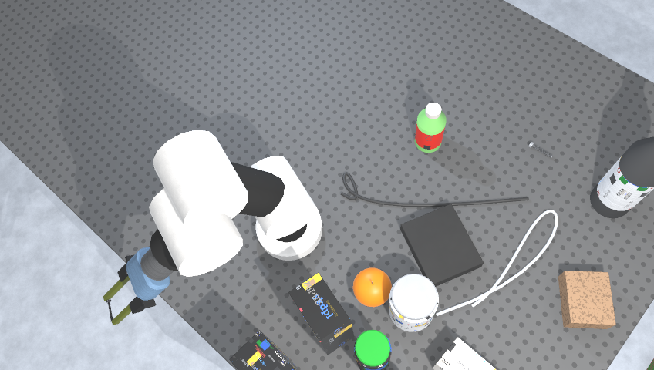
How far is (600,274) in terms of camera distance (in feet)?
3.345

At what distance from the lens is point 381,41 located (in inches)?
52.07

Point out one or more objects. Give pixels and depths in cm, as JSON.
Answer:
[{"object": "jar", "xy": [372, 351], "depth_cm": 89.5}, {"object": "box", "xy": [322, 313], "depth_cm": 90.6}]

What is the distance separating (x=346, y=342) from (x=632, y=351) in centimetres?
124.8

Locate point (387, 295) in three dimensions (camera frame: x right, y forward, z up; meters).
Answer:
(0.110, 1.032, -0.202)

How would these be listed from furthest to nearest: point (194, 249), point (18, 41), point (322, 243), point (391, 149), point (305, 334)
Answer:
point (18, 41)
point (391, 149)
point (322, 243)
point (305, 334)
point (194, 249)

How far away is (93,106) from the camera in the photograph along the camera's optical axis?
51.67 inches

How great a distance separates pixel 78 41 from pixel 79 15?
8.3 centimetres

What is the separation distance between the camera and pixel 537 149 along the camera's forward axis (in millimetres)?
1178

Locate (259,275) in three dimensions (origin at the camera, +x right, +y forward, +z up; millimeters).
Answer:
(-133, 1116, -179)

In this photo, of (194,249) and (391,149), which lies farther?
(391,149)

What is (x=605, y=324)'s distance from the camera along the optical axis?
0.988 meters

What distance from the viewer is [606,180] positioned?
1.044m

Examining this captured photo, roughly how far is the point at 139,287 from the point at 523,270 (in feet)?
2.271

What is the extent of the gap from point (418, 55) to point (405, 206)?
37.7 cm

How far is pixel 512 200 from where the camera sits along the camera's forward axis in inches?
44.50

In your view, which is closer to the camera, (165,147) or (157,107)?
(165,147)

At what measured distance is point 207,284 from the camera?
111.6 cm
